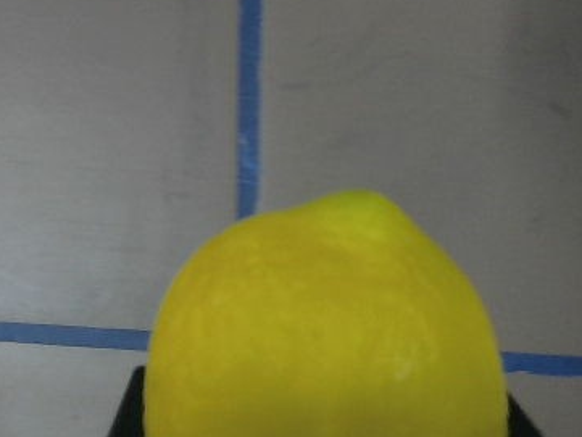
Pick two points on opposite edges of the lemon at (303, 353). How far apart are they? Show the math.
Real size ~ 6.2 cm
Opposite edges: (149, 353), (497, 353)
Size in the image = 497 - 149 = 348 px
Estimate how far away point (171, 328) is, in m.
0.132
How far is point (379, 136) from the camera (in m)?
0.322
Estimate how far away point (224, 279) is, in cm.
13.0
